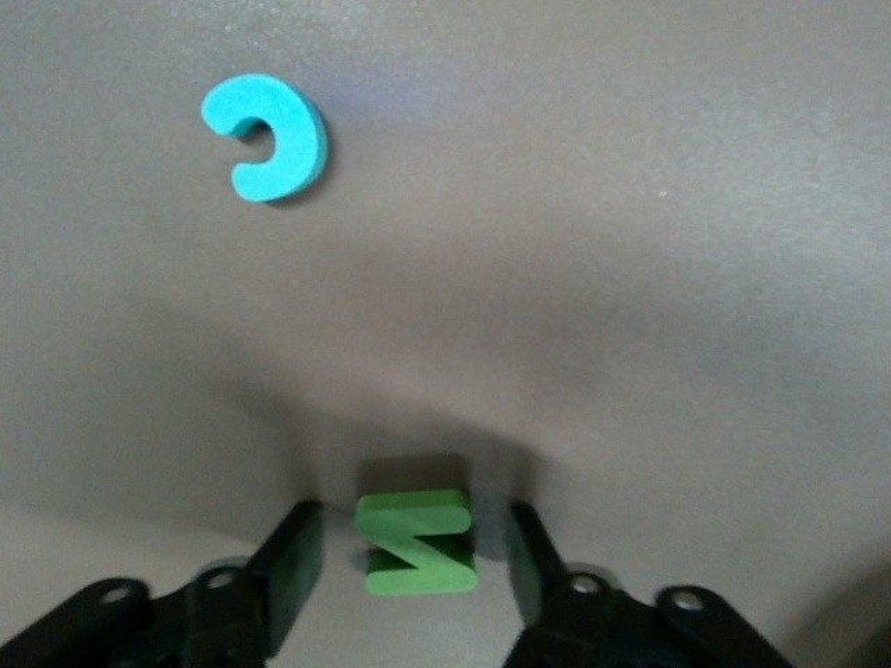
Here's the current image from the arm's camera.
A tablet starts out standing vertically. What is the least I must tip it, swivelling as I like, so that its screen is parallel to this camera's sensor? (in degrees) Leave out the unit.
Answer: 70
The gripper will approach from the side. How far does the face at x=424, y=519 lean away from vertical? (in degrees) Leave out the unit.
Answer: 89
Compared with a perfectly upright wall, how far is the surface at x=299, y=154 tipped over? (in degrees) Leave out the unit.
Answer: 88
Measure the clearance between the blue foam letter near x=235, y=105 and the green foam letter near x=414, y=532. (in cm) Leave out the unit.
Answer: 8.0
